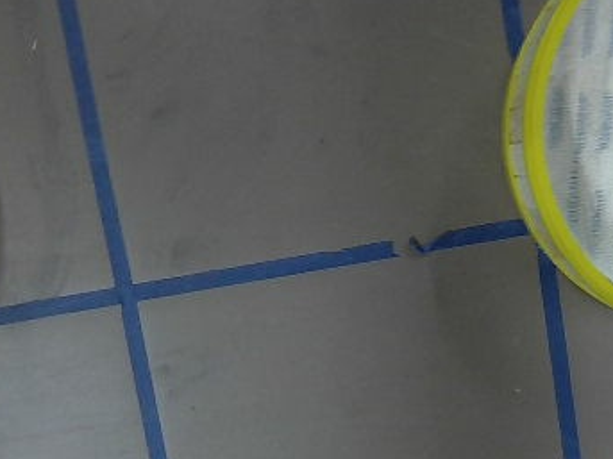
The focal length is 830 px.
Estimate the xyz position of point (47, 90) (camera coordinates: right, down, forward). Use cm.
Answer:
(-14.2, -7.6, 46.9)

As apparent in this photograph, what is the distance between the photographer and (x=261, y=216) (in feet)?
1.532

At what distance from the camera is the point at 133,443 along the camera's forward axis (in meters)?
0.481

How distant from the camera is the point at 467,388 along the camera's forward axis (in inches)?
18.41

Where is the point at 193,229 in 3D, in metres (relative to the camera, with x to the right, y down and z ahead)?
(-0.063, 0.000, 0.470)

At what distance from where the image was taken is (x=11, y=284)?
18.83 inches

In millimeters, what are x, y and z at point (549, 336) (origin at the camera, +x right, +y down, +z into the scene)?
(139, 61, 463)

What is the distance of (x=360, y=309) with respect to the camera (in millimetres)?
468

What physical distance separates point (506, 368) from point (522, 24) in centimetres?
19.3

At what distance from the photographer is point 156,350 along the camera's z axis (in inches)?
18.76

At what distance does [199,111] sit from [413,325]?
170mm

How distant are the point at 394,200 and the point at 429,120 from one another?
49 mm

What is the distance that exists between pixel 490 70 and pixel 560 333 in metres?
0.153

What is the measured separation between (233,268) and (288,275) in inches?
1.24

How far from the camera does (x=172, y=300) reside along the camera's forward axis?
0.474 metres

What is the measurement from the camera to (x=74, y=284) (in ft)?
1.563

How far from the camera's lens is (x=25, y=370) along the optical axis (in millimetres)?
482

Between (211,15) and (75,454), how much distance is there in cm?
26.2
